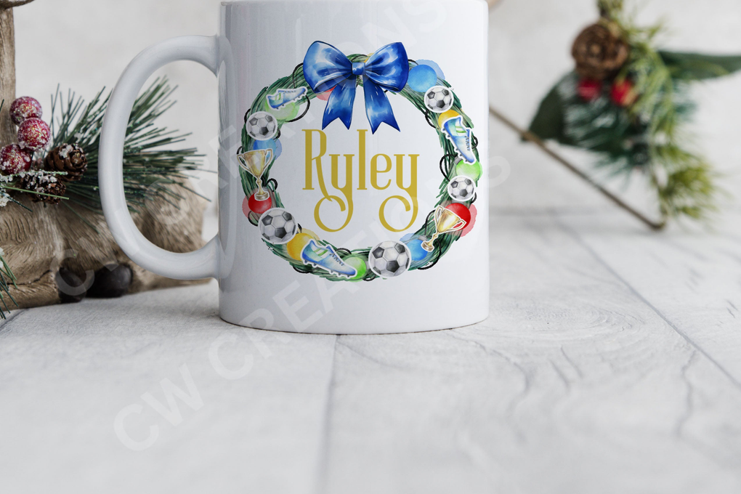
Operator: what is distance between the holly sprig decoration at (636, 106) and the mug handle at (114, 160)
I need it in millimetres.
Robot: 262 mm.
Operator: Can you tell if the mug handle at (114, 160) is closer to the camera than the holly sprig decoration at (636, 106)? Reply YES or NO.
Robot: YES.
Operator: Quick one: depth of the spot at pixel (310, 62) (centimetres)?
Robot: 40.9 cm.
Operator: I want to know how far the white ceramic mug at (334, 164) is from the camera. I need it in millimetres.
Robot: 406 mm.
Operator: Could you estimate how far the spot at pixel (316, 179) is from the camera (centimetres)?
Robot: 40.7 cm.
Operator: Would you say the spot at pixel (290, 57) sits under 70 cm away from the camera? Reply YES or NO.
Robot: YES.
